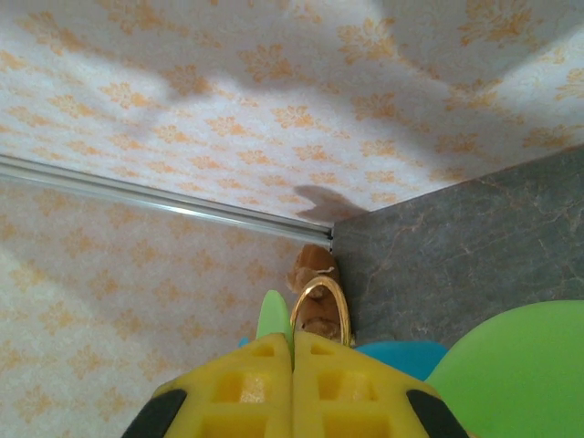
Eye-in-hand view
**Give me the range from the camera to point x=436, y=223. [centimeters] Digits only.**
56.2

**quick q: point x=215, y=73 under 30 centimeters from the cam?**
no

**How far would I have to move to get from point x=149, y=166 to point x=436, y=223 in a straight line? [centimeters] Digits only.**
49.4

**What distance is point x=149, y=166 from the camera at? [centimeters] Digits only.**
62.5

